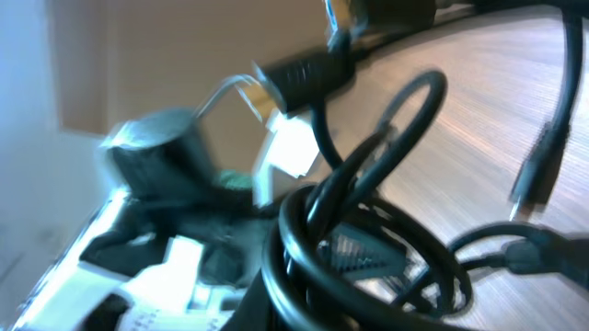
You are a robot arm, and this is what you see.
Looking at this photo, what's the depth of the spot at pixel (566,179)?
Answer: 9.4 inches
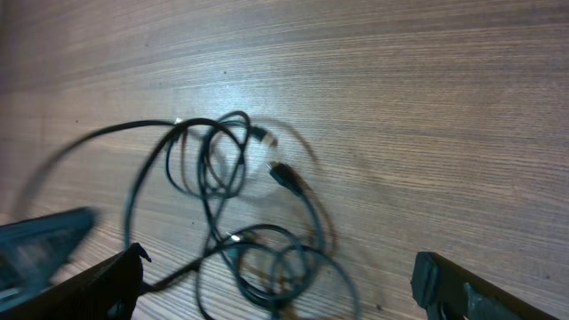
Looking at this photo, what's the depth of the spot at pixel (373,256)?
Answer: 11.2 inches
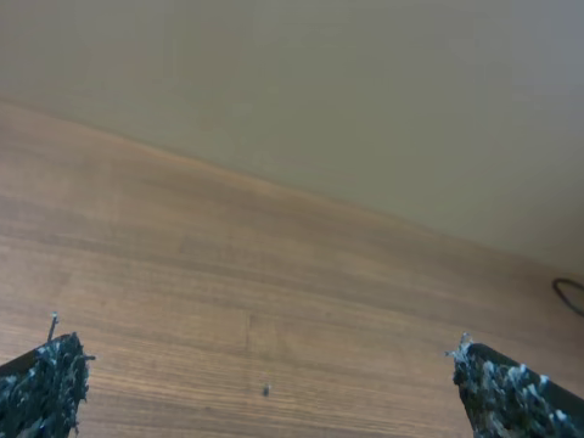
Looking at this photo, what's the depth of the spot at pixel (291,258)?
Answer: 18.7 inches
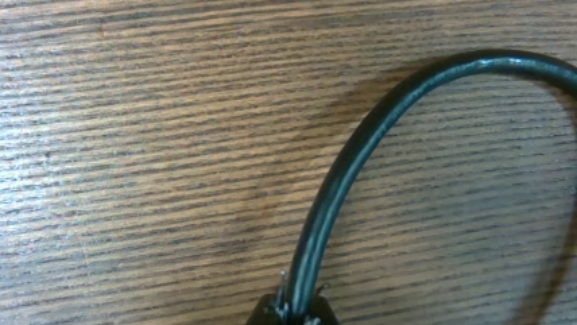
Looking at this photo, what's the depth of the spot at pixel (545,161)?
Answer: 4.4 inches
